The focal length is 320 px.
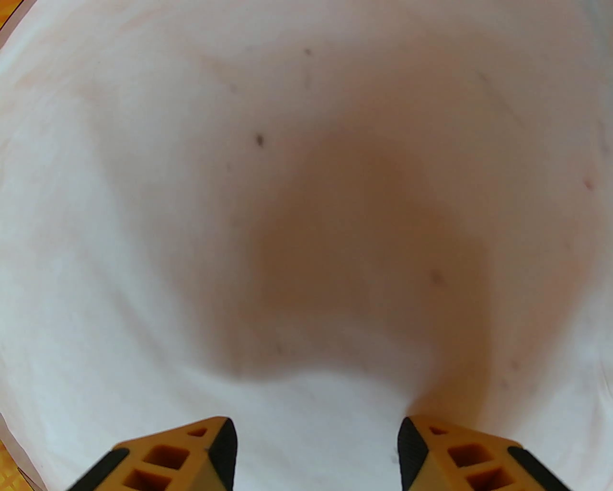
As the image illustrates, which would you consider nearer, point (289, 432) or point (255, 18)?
point (255, 18)

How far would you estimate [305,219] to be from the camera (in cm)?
9.5

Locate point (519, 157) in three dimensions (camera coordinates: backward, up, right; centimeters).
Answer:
(-7.9, 3.2, 6.6)

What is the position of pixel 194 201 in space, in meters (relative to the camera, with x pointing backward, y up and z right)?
(-0.100, 0.019, -0.037)

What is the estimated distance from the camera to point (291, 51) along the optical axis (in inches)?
3.34

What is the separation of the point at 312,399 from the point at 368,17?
131 mm

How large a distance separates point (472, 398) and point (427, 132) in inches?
3.58

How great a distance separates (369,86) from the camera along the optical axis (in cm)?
8.3

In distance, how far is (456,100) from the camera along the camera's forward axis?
7.9 centimetres

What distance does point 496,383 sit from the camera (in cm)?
9.3

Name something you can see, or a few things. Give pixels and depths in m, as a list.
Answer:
- cloth [306,192]: 0.093 m

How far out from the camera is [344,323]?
0.325ft

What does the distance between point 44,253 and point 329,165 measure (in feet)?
0.487

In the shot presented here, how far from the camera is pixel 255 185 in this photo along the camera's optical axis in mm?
95

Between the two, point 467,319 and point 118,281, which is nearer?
point 467,319

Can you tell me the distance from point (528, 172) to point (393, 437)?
0.103m

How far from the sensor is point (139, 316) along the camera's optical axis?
11.3 centimetres
